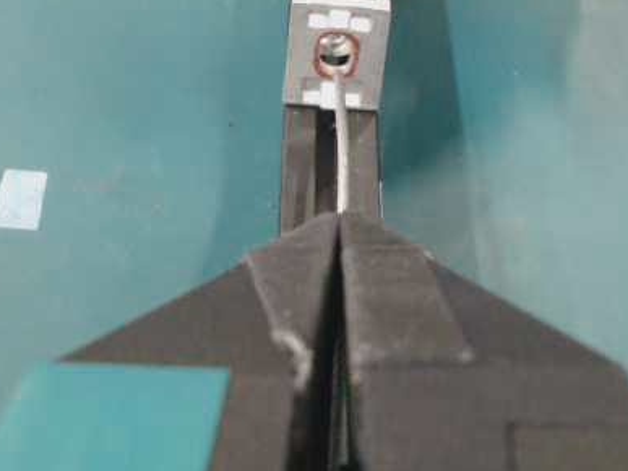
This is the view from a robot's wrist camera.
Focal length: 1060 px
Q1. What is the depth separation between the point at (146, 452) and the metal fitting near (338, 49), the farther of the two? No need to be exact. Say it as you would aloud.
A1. Fourteen centimetres.

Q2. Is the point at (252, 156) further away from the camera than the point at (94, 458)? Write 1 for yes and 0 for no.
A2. 1

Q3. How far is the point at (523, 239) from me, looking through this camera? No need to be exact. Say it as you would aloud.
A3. Twenty-five centimetres.

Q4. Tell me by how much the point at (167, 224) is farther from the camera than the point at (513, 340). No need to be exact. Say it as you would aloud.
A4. Sixteen centimetres.

